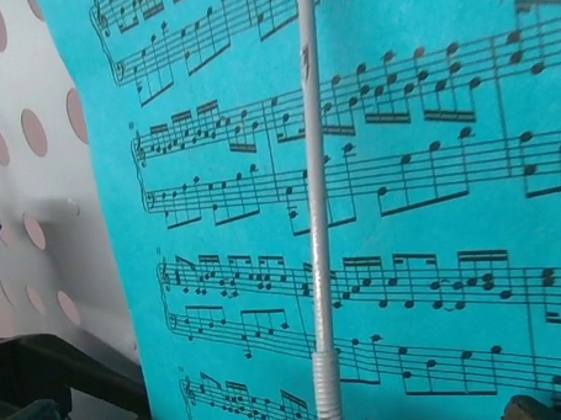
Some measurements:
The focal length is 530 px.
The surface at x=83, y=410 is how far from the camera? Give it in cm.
23.4

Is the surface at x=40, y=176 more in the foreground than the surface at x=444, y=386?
nope

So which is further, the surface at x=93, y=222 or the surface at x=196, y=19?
surface at x=93, y=222

